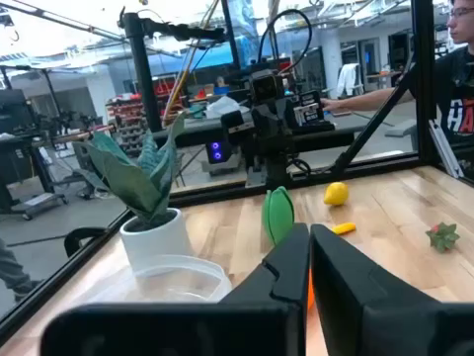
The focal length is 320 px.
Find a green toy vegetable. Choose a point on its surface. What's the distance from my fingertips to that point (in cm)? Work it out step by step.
Where the fingertips would meet: at (309, 237), depth ≈ 11.0 cm
Green toy vegetable: at (444, 236), depth ≈ 41.7 cm
Ahead = object depth − fingertip depth = 41.7 − 11.0 = 30.7 cm
Right of the fingertips ≈ 20.7 cm
Down from the fingertips ≈ 5.4 cm
Straight-line distance = √(ahead² + right² + down²) = √(30.7² + 20.7² + 5.4²) = 37.4 cm
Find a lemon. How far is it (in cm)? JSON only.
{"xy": [337, 193], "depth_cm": 58.5}
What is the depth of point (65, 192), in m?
3.498
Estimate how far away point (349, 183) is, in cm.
68.3
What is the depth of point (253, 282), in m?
0.065
